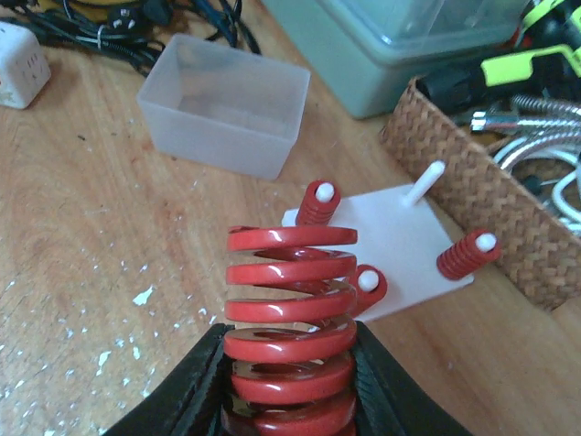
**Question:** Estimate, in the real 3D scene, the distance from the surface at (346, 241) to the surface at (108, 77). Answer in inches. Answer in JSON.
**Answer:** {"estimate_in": 16.7}

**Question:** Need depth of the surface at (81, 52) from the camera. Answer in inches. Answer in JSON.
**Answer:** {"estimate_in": 16.4}

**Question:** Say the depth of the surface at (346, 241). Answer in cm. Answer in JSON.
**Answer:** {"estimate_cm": 8.8}

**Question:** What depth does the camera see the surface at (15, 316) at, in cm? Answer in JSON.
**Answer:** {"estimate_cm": 26.1}

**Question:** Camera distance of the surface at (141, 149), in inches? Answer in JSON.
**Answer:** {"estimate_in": 14.3}

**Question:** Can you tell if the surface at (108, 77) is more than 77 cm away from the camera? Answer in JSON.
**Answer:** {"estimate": false}

